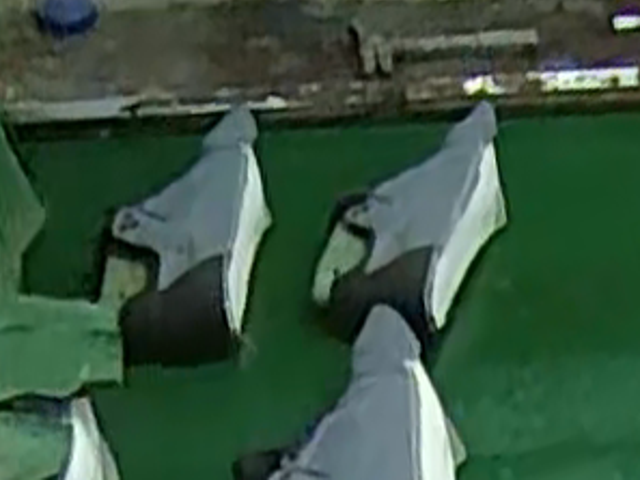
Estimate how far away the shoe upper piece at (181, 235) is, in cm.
134.5
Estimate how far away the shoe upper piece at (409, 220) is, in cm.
135.1
